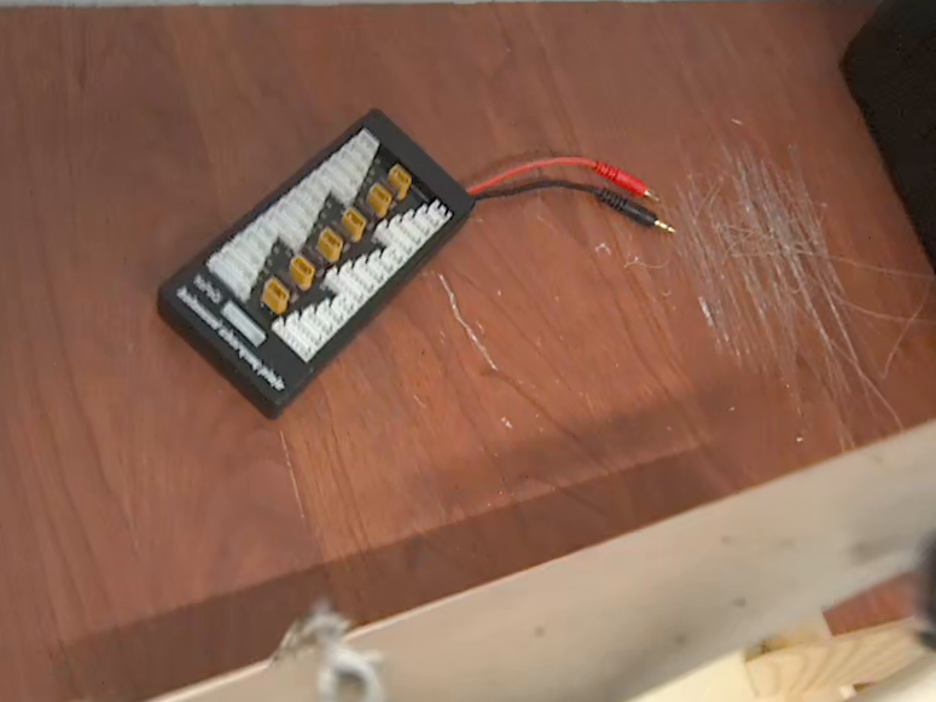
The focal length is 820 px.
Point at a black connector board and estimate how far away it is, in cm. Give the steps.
Location: (284, 290)
Endpoints: (263, 202), (375, 314)
Span in pixels = √((375 − 263)² + (314 − 202)²) = 158 px
Real span ≈ 6.7 cm
Distance = focal length × real span ÷ span in pixels = 820 × 6.7 ÷ 158 = 34.8 cm
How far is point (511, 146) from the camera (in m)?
0.442
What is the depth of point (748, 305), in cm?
46.1
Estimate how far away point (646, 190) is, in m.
0.457
